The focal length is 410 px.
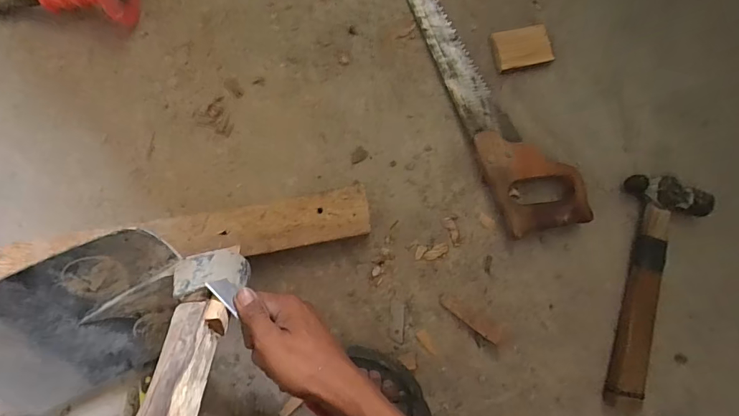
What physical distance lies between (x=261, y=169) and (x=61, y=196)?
23.5 cm

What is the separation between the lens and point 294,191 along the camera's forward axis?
51.3 cm

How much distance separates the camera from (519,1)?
1.825ft

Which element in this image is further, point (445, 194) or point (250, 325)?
point (445, 194)

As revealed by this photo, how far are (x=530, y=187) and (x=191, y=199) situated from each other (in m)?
0.429

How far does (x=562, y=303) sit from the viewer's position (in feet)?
1.756

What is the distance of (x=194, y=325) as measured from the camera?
1.140 feet

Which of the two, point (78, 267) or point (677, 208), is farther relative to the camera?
point (677, 208)

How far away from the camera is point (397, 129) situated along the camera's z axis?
0.529 meters

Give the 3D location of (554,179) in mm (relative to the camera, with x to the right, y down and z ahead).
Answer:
(236, -36, 523)

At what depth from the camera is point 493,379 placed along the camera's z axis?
1.718ft

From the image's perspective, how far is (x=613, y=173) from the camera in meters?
0.542

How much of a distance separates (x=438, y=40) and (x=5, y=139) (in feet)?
1.788

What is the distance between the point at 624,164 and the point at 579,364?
26.9 cm

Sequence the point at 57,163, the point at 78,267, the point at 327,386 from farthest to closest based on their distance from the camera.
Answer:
1. the point at 57,163
2. the point at 78,267
3. the point at 327,386

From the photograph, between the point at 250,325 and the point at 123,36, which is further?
the point at 123,36

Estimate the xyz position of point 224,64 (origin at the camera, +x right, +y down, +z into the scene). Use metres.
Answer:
(-0.182, -0.181, 0.515)

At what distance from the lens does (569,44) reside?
0.545 m

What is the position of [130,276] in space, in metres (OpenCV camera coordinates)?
(-0.229, 0.066, 0.393)

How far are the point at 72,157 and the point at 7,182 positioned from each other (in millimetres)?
76

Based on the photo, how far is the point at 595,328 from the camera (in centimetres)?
53.9

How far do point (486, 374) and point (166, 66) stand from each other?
558 mm

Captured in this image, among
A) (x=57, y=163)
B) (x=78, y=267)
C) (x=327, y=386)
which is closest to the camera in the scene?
(x=327, y=386)
